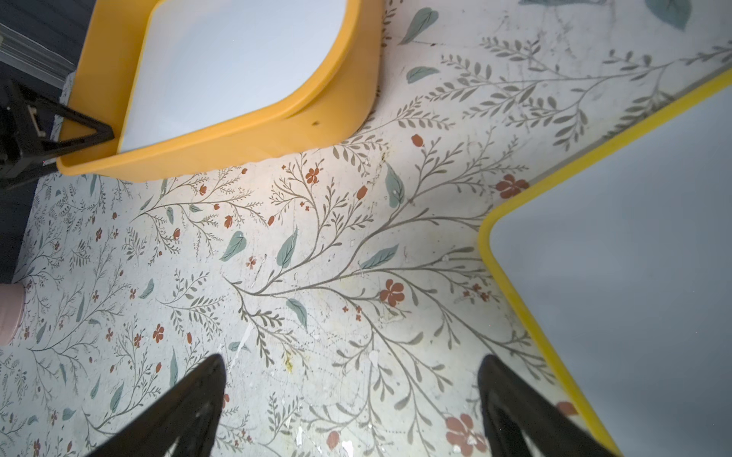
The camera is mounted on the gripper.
Relative to the hand, does the whiteboard located at <614, 253> fall on the left or right? Answer: right
How far must the jaws travel forward to reach the level of the whiteboard located at <614, 253>? Give it in centimetres. Answer: 4.2
